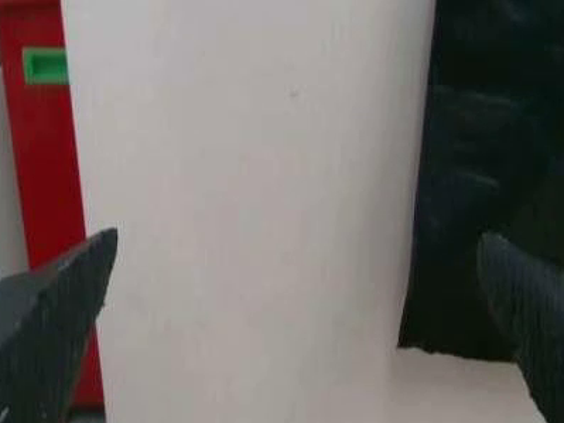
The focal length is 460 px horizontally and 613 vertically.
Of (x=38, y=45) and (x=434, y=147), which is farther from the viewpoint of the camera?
(x=38, y=45)

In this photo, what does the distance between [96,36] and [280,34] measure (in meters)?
0.219

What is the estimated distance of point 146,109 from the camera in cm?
56.2

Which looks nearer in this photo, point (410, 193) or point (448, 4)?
point (448, 4)

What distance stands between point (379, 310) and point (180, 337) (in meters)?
0.281

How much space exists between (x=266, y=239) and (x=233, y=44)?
0.188m

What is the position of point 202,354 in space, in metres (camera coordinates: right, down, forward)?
(-0.115, 0.155, 0.647)

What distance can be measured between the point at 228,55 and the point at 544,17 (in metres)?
0.337

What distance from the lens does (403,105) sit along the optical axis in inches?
22.02

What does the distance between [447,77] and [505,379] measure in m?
0.352

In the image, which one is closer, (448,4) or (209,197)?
(448,4)

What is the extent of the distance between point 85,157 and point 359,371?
0.434 m

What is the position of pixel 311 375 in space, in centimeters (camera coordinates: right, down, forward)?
(4.3, 17.8, 65.4)

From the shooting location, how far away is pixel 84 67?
1.803 feet

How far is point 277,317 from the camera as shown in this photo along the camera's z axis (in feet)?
2.068

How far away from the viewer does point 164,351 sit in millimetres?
647

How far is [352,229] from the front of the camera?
598 millimetres

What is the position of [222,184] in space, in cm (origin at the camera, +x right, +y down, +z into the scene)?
(-7.7, -2.6, 58.5)

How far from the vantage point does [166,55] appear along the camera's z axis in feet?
1.794

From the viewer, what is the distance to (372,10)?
535 millimetres

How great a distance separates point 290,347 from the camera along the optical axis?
25.29 inches
